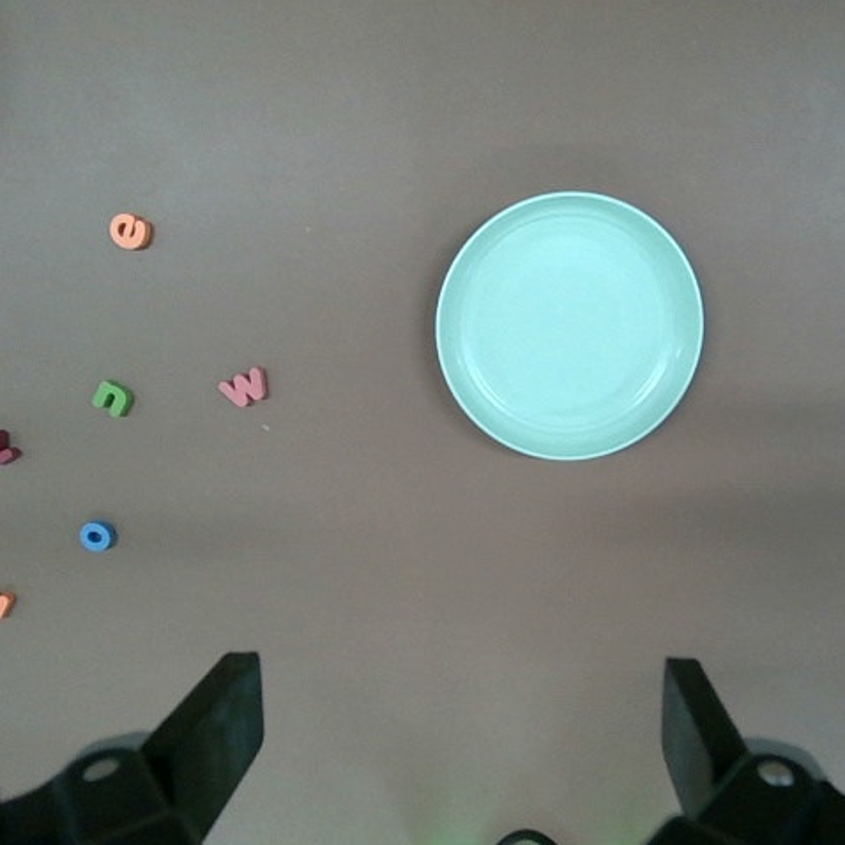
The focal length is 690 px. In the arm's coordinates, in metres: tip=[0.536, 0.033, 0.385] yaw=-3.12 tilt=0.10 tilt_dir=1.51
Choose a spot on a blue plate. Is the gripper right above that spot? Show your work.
Blue plate: pixel (570, 319)
Going straight down, the gripper lands at: (498, 395)
Error right in the picture: about 0.056 m
Error up in the picture: about 0.058 m
Picture right, in the arm's axes = (cos(yaw), sin(yaw)) = (cos(-3.12), sin(-3.12)) = (-1.000, -0.022)
Picture up, in the arm's axes = (-sin(yaw), cos(yaw)) = (0.022, -1.000)
Move = error right * picture right + error up * picture up = 0.056 * (-1.000, -0.022) + 0.058 * (0.022, -1.000) = (-0.055, -0.059) m
Target = tip + move = (0.536, 0.033) + (-0.055, -0.059) = (0.481, -0.026) m
Distance to move = sqrt((-0.055)^2 + (-0.059)^2) = 0.081 m
Lined up (within 0.02 m)? 0.081 >= 0.02, so no
